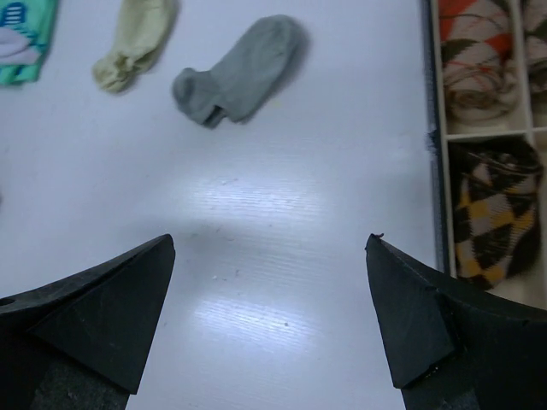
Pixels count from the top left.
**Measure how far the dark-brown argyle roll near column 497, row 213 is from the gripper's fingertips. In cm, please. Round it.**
19 cm

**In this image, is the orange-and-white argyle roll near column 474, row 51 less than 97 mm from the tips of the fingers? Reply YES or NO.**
NO

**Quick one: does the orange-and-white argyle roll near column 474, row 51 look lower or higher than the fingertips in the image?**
higher

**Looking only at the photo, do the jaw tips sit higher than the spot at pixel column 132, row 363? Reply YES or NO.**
YES

